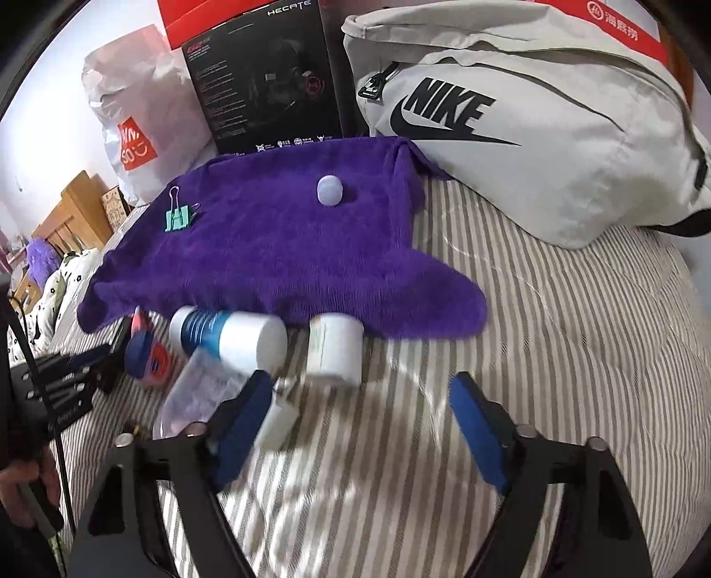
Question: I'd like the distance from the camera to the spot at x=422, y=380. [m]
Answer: ~0.141 m

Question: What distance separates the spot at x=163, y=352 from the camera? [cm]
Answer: ~16.0 cm

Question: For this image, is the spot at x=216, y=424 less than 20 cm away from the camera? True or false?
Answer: true

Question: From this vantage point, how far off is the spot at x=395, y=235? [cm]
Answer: ~16.2 cm

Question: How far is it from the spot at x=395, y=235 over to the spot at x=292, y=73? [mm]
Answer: ~279 mm

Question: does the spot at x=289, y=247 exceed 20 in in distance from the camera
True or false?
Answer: false

